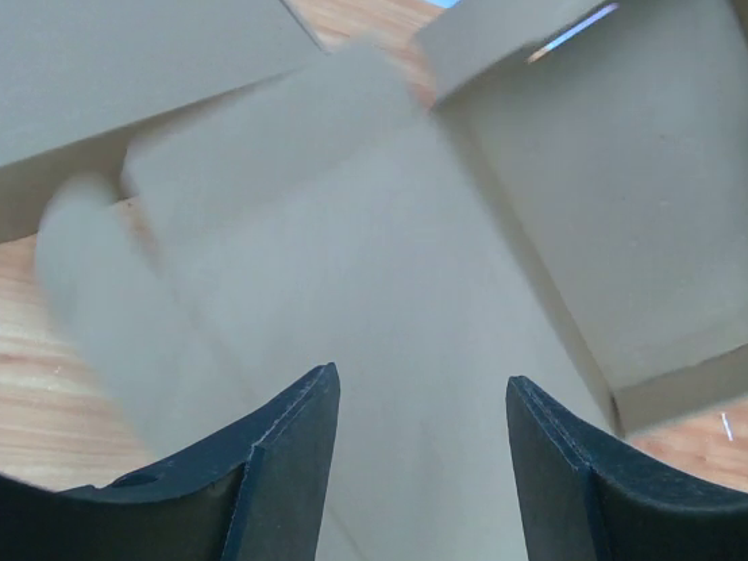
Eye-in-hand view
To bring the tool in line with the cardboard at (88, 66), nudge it left.
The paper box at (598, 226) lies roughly 11.0 in from the fingertips.
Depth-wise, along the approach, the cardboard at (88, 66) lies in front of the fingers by 9.8 in.
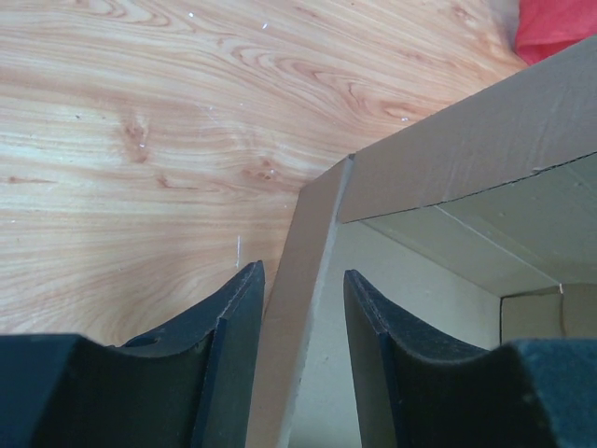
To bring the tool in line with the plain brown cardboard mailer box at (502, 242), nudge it right.
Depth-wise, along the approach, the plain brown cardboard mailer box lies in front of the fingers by 3.7 in.
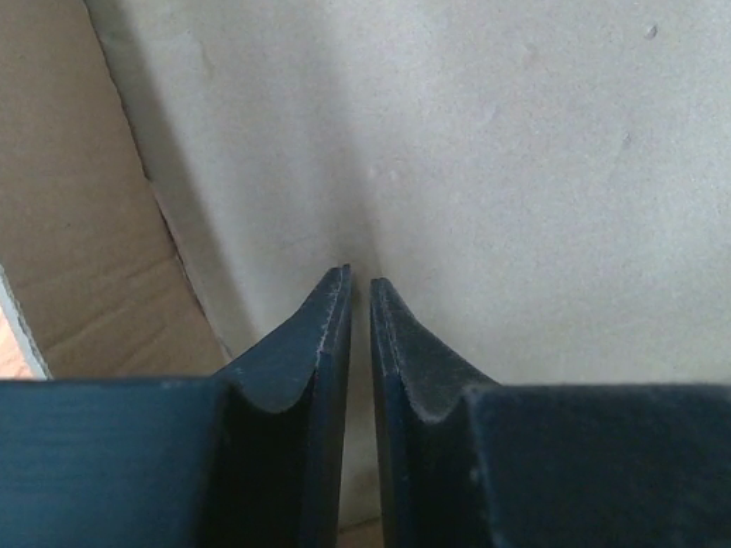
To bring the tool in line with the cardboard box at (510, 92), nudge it right.
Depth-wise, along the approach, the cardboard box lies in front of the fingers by 1.3 in.
